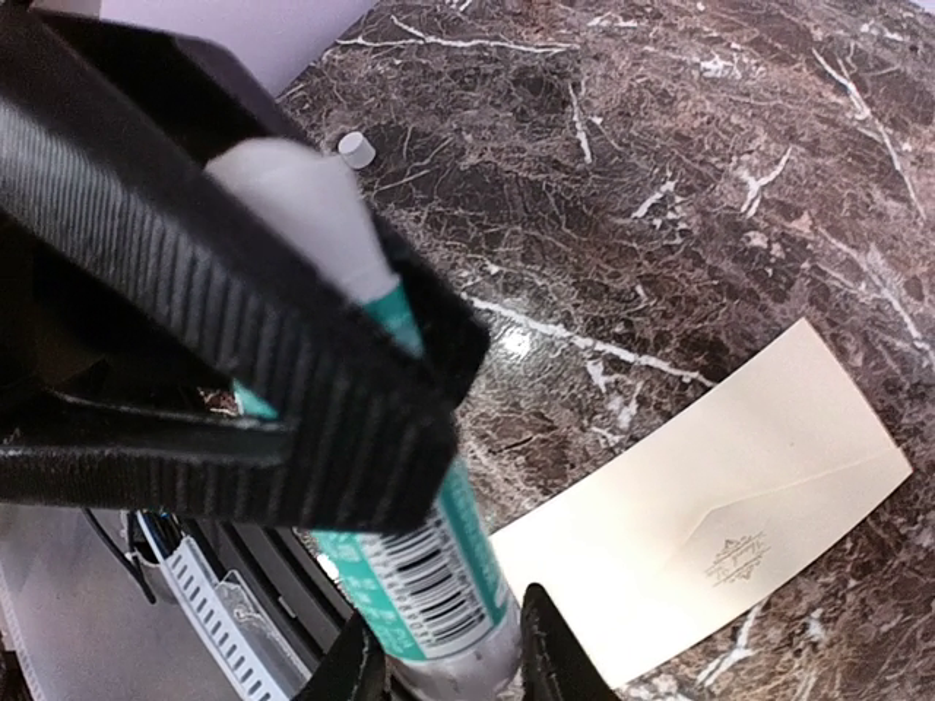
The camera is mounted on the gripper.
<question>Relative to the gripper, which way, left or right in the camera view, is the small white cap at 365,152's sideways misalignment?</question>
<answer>left</answer>
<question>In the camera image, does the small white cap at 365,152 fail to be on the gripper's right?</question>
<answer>yes</answer>
